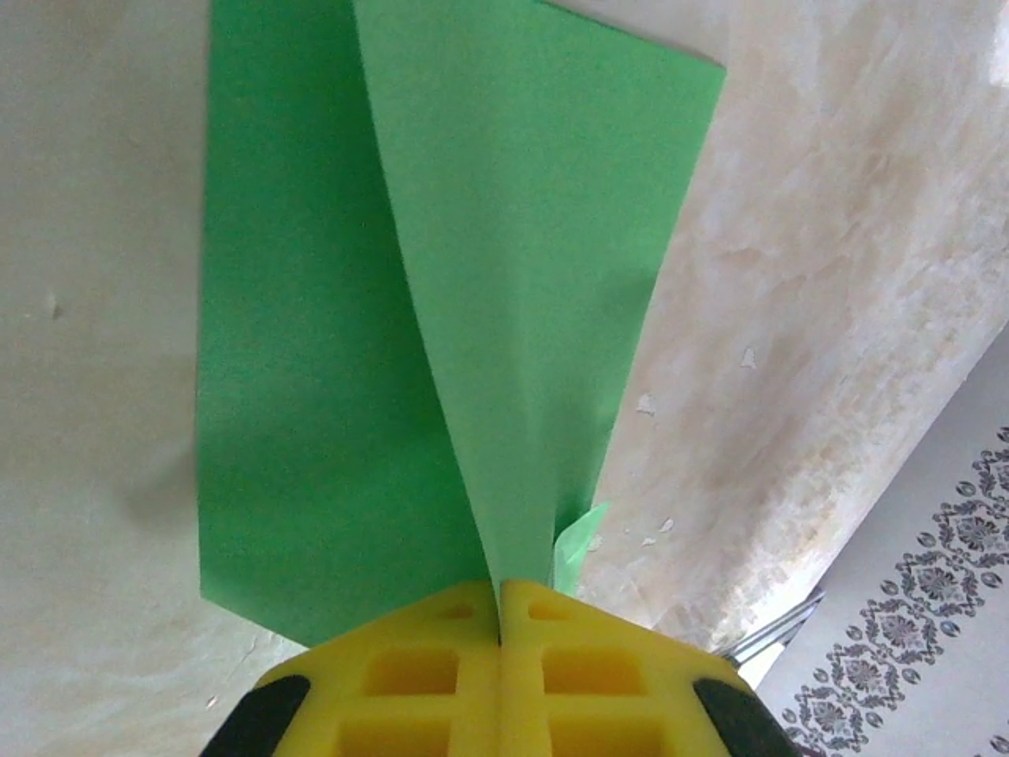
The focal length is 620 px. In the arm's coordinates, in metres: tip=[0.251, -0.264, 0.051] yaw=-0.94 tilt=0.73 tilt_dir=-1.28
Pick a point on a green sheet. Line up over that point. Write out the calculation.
Green sheet: at (541, 133)
Where the gripper would land: (394, 496)
Error right in the picture ≈ 0.036 m
Error up in the picture ≈ 0.056 m
Picture right, in the arm's axes = (cos(yaw), sin(yaw)) = (cos(-0.94), sin(-0.94)) = (0.590, -0.808)
Picture up, in the arm's axes = (-sin(yaw), cos(yaw)) = (0.808, 0.590)
Move = error right * picture right + error up * picture up = 0.036 * (0.590, -0.808) + 0.056 * (0.808, 0.590) = (0.066, 0.004) m
Goal = tip + move = (0.251, -0.264) + (0.066, 0.004) = (0.317, -0.260) m
Length of the move = sqrt(0.066^2 + 0.004^2) = 0.066 m
Lined up already (within 0.02 m)? 0.066 >= 0.02, so no
